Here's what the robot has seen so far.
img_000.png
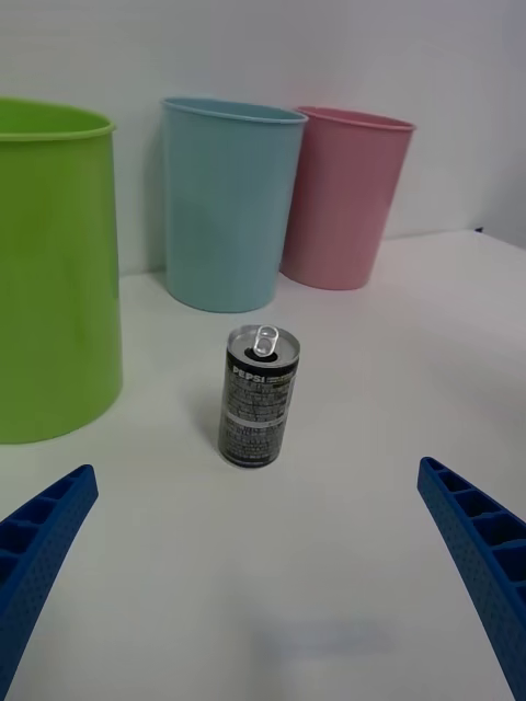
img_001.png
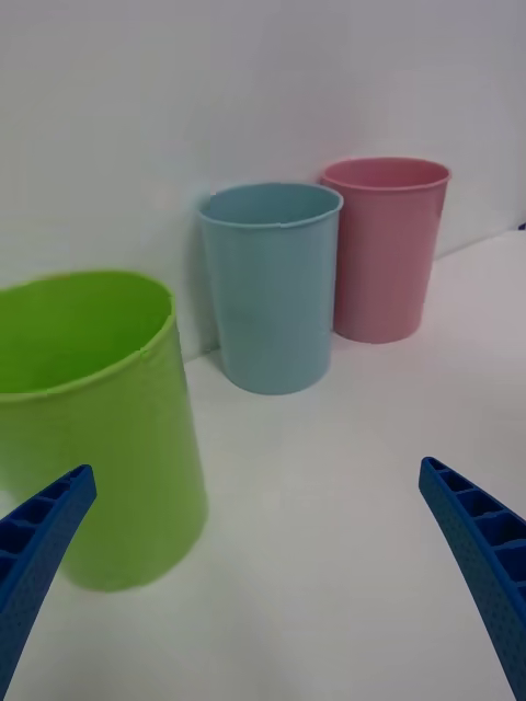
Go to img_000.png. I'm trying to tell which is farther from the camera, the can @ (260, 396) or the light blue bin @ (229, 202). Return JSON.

{"estimate": "light blue bin"}

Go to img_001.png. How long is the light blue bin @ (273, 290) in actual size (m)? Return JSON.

{"estimate_m": 0.268}

